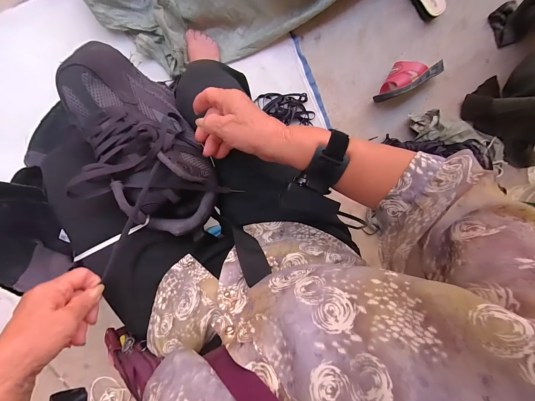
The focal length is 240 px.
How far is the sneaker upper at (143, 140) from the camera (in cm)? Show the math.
Edge pixels: (85, 44), (195, 231)
Real span across the line of sight ≈ 28.5 cm
Apparent span = sqrt((195 - 85)^2 + (231 - 44)^2) = 217 px
Distance = focal length * real span / apparent span = 240 * 28.5 / 217 = 31.5 cm
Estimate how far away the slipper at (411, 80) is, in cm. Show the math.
Edge pixels: (372, 98), (443, 63)
Real span across the line of sight ≈ 24.5 cm
Apparent span = sqrt((443 - 372)^2 + (98 - 63)^2) = 79 px
Distance = focal length * real span / apparent span = 240 * 24.5 / 79 = 74.4 cm
